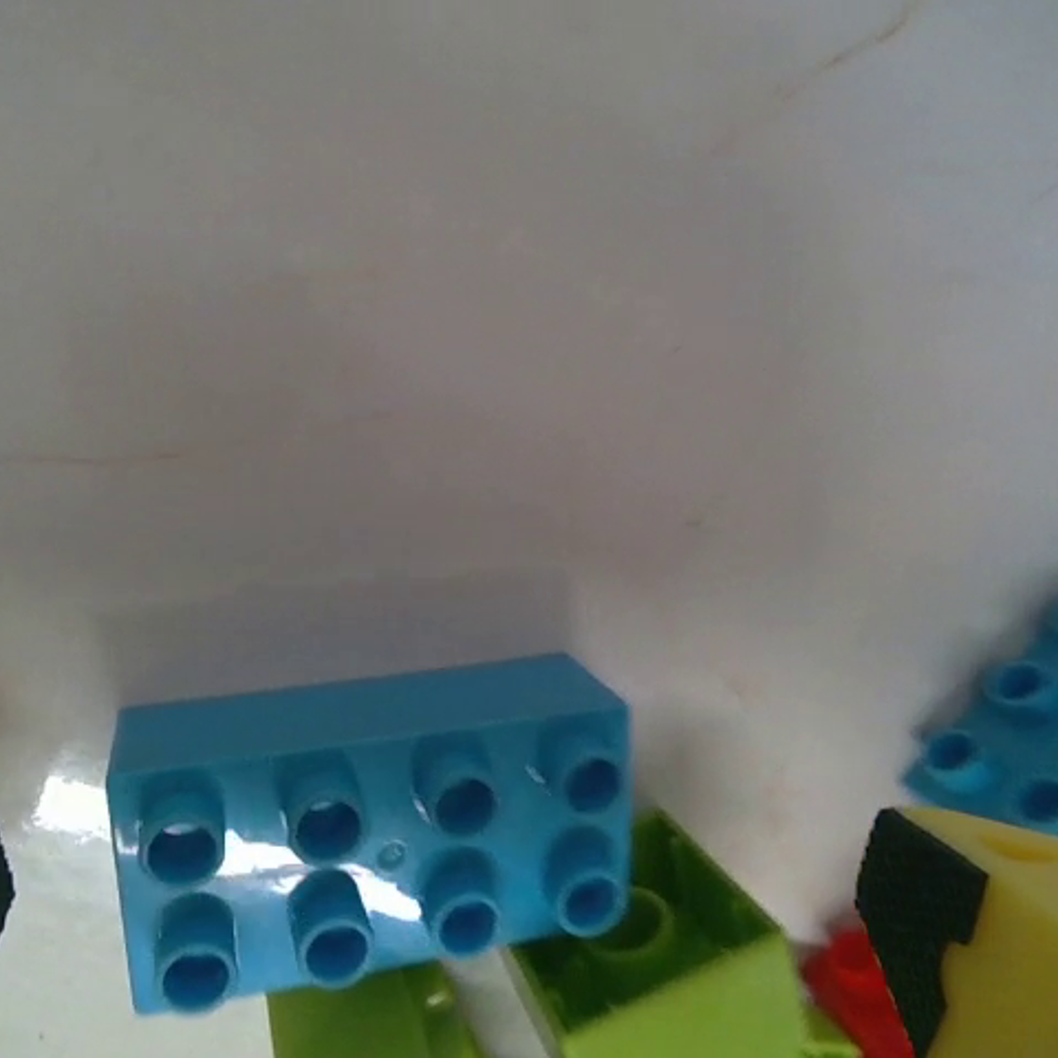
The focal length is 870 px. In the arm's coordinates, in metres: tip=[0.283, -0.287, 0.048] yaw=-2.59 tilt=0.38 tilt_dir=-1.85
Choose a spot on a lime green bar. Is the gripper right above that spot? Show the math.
Lime green bar: at (402, 1012)
Going straight down, the gripper lands at: (398, 800)
Error right in the image ≈ 0.000 m
Error up in the image ≈ -0.029 m
Image right, in the arm's axes = (cos(yaw), sin(yaw)) = (cos(-2.59), sin(-2.59)) = (-0.852, -0.524)
Image up, in the arm's axes = (-sin(yaw), cos(yaw)) = (0.524, -0.852)
Move = error right * image right + error up * image up = 0.000 * (-0.852, -0.524) + (-0.029) * (0.524, -0.852) = (-0.015, 0.025) m
New position = tip + move = (0.283, -0.287) + (-0.015, 0.025) = (0.268, -0.262) m
Length of the move = sqrt((-0.015)^2 + 0.025^2) = 0.029 m
Lined up (within 0.02 m)? 0.029 >= 0.02, so no
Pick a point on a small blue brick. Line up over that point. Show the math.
Small blue brick: at (325, 836)
Going straight down, the gripper lands at: (398, 800)
Error right in the image ≈ -0.009 m
Error up in the image ≈ -0.003 m
Image right, in the arm's axes = (cos(yaw), sin(yaw)) = (cos(-2.59), sin(-2.59)) = (-0.852, -0.524)
Image up, in the arm's axes = (-sin(yaw), cos(yaw)) = (0.524, -0.852)
Move = error right * image right + error up * image up = -0.009 * (-0.852, -0.524) + (-0.003) * (0.524, -0.852) = (0.006, 0.007) m
New position = tip + move = (0.283, -0.287) + (0.006, 0.007) = (0.289, -0.280) m
Length of the move = sqrt(0.006^2 + 0.007^2) = 0.009 m
Lined up to begin with (within 0.02 m)? 0.009 < 0.02, so yes
